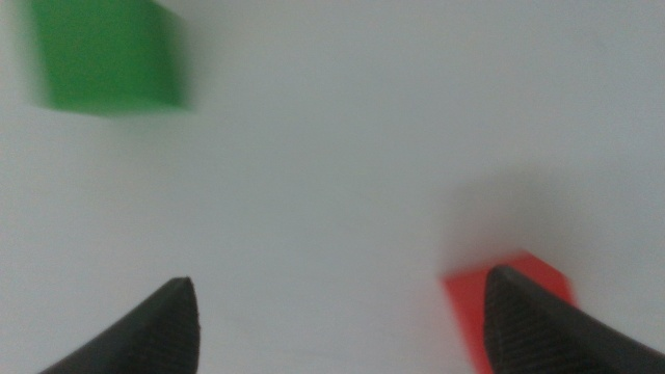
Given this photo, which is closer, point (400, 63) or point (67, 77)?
point (67, 77)

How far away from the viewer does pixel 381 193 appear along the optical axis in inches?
9.86

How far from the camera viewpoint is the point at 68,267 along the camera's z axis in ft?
0.85

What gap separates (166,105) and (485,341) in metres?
0.19

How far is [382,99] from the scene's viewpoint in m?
0.25

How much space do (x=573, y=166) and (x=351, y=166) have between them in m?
0.12

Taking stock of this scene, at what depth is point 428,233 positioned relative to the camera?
25.1cm

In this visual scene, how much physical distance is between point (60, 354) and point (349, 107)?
0.21 m

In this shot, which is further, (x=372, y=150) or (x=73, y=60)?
(x=372, y=150)

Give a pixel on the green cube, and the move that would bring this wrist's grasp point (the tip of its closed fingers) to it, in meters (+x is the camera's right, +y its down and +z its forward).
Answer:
(105, 53), offset (-0.100, -0.088, 0.082)

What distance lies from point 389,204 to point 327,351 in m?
0.09

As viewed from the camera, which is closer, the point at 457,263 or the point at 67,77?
the point at 67,77

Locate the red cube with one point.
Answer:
(470, 298)

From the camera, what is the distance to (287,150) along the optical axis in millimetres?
250

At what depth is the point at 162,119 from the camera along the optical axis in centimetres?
24.9

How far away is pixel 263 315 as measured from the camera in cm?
25.8

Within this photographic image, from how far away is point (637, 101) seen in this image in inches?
9.74

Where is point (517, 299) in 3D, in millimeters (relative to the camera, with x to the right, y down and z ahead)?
(39, 24, 99)

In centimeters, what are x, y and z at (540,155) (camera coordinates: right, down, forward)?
(11.1, -1.7, 25.0)
